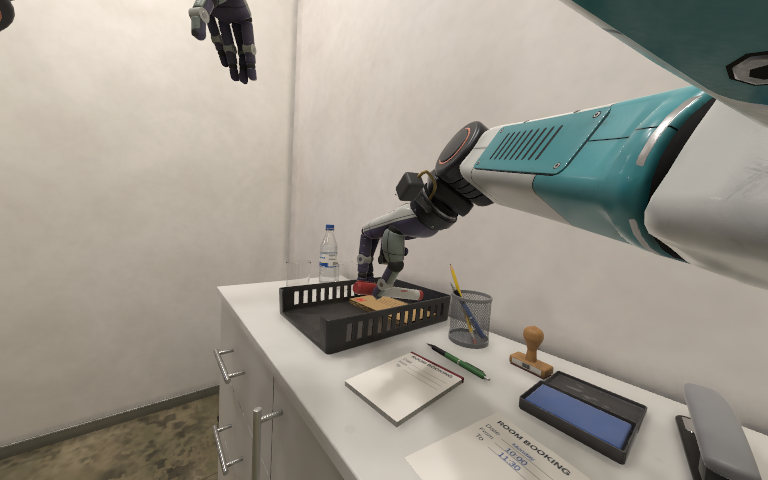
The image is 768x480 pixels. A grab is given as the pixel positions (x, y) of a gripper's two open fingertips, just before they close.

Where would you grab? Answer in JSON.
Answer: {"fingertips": [[453, 372], [480, 365]]}

